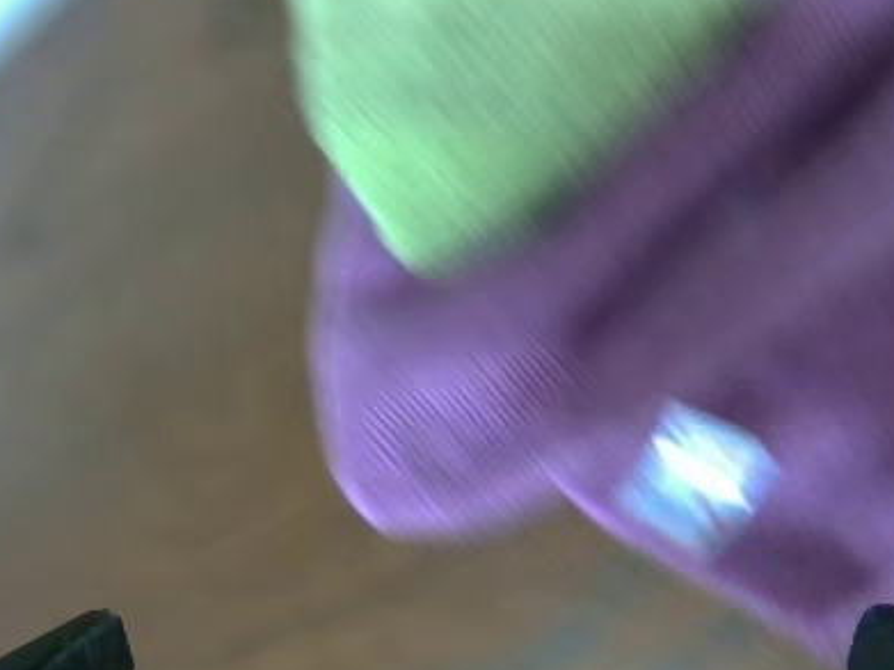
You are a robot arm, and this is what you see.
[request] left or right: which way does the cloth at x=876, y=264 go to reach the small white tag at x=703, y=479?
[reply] left
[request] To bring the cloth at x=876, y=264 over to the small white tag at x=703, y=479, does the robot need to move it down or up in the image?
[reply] down
